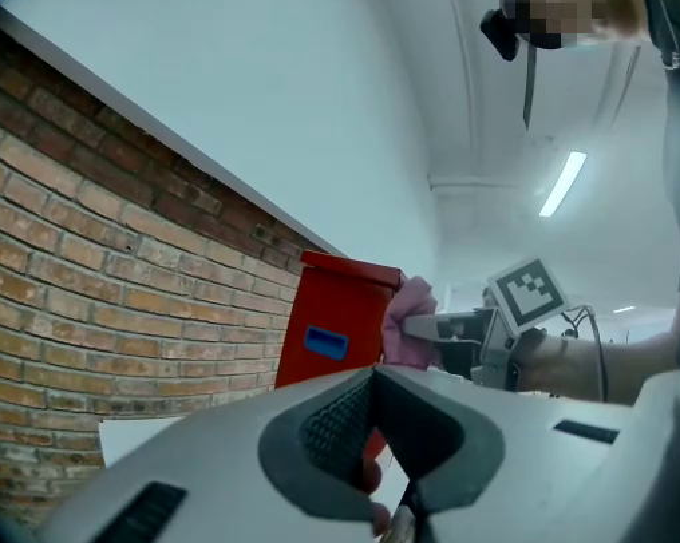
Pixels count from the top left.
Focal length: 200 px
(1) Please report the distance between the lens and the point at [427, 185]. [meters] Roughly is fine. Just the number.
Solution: 2.0
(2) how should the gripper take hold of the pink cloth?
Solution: Pinch a fold of it firmly between the fingers, since it's soft and won't hold a shape.
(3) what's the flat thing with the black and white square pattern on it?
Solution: a fiducial marker tag
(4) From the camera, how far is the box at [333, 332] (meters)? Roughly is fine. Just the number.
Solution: 0.3
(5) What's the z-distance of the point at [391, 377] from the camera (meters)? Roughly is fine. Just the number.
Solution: 0.1
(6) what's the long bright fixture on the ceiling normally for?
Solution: lighting the room
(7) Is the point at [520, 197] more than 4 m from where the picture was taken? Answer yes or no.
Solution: no
